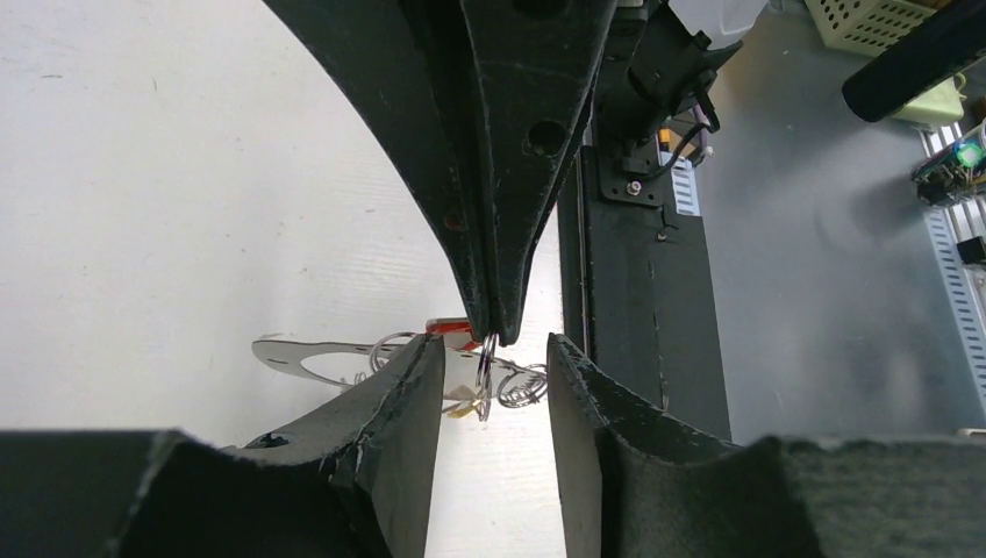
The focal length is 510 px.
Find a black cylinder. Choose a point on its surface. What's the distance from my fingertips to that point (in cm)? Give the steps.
Where the fingertips would meet: pixel (495, 345), depth ≈ 14.9 cm
Black cylinder: pixel (943, 45), depth ≈ 56.3 cm
Forward = object depth − fingertip depth = 56.3 − 14.9 = 41.4 cm
Right of the fingertips ≈ 50.1 cm
Down from the fingertips ≈ -28.6 cm
Distance = √(forward² + right² + down²) = √(41.4² + 50.1² + (-28.6)²) = 71.0 cm
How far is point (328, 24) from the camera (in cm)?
8.2
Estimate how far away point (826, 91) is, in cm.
65.1
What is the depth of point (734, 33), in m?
0.39
